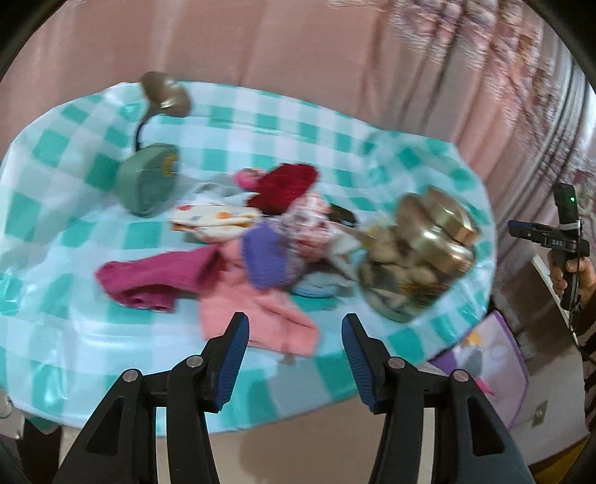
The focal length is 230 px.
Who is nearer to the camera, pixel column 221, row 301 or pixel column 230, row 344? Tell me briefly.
Should be pixel column 230, row 344.
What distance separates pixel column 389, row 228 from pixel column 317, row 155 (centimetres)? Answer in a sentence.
It's about 33.5 centimetres.
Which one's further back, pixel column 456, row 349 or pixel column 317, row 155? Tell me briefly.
Farther: pixel column 317, row 155
